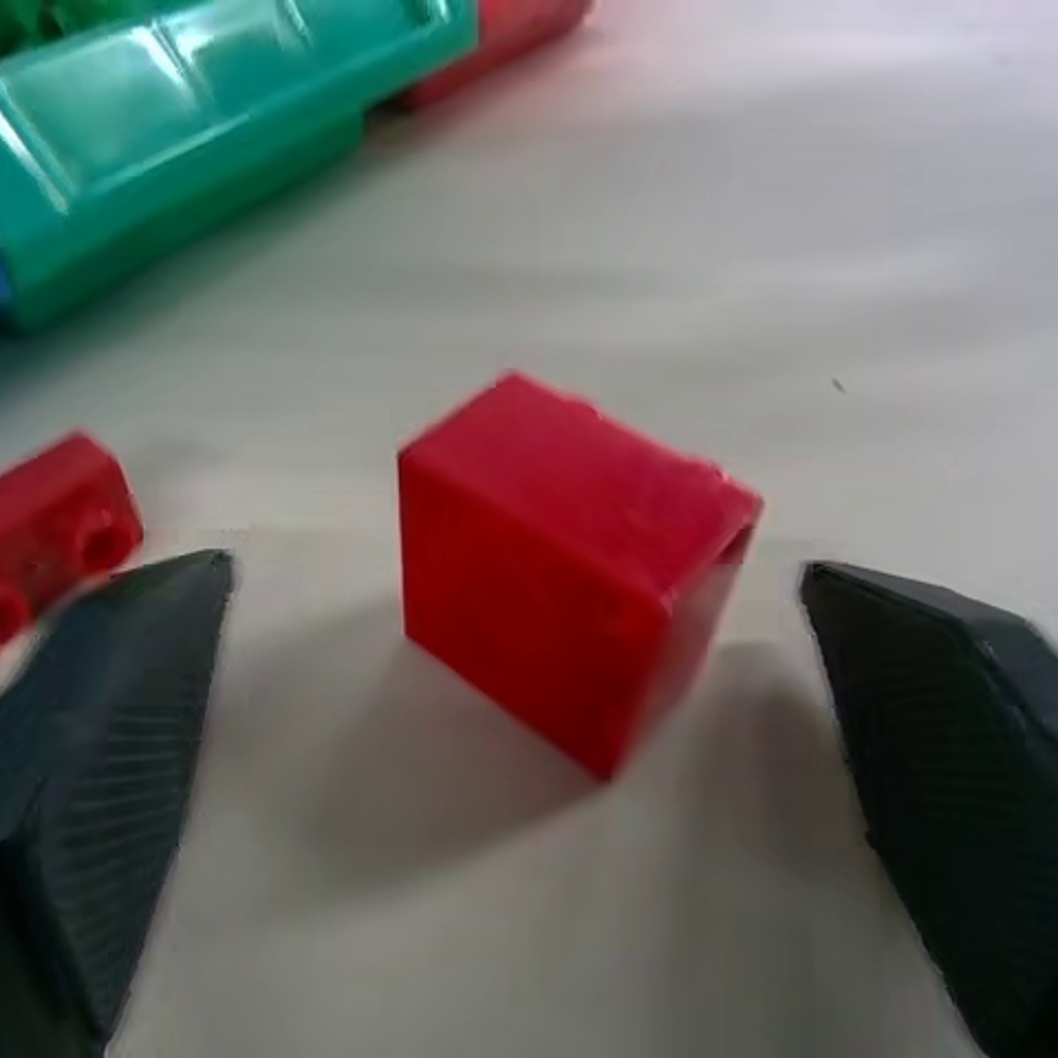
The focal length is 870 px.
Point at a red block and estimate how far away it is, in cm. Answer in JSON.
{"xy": [565, 560], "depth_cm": 8.8}
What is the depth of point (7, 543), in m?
0.115
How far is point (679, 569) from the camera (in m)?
0.084
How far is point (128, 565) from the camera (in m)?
0.129
